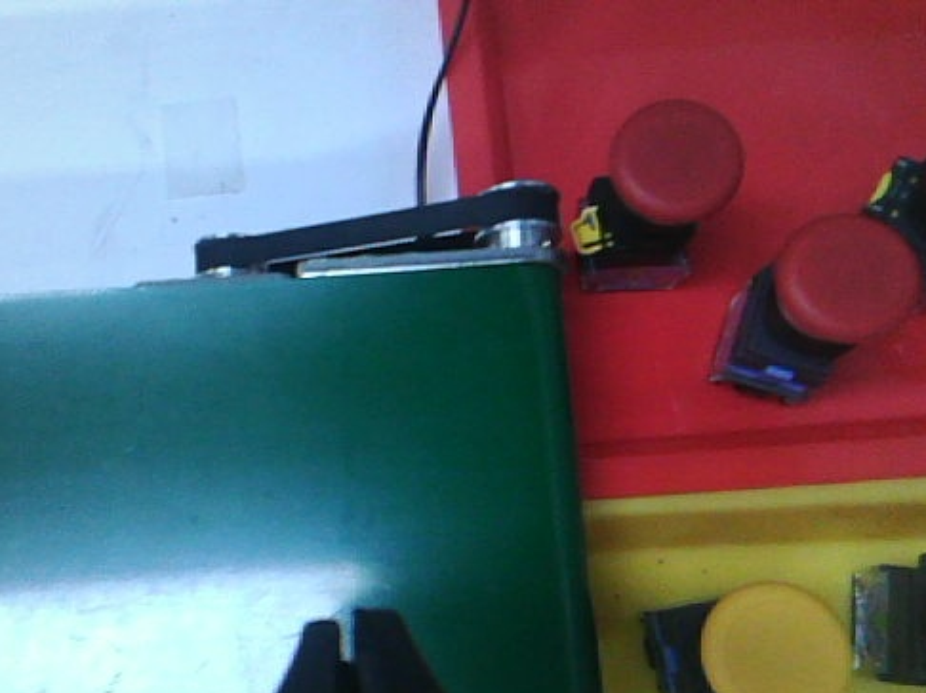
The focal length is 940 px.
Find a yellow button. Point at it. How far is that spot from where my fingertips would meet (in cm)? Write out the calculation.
Where the fingertips would meet: pixel (368, 692), depth ≈ 11.7 cm
Yellow button: pixel (776, 648), depth ≈ 24.4 cm
Forward = object depth − fingertip depth = 24.4 − 11.7 = 12.7 cm
Right of the fingertips ≈ 10.8 cm
Down from the fingertips ≈ 2.3 cm
Straight-line distance = √(forward² + right² + down²) = √(12.7² + 10.8² + 2.3²) = 16.8 cm
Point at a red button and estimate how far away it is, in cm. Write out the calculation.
Position in the image: (679, 153)
Opposite edges: (610, 161), (742, 161)
Span in the image = 742 − 610 = 132 px
Real span ≈ 3.7 cm
Depth = focal length × real span ÷ span in the image = 940 × 3.7 ÷ 132 = 26.3 cm
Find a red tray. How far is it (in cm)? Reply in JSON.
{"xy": [831, 90], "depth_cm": 35.4}
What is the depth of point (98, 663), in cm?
26.3
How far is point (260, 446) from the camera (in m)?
0.271
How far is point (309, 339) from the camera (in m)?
0.275
